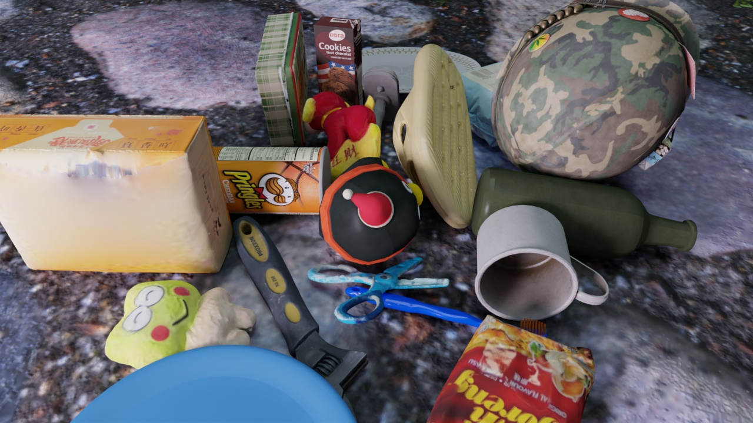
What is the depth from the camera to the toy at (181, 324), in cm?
45.5
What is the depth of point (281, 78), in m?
0.71
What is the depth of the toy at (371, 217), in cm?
50.8
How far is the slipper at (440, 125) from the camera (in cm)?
62.7
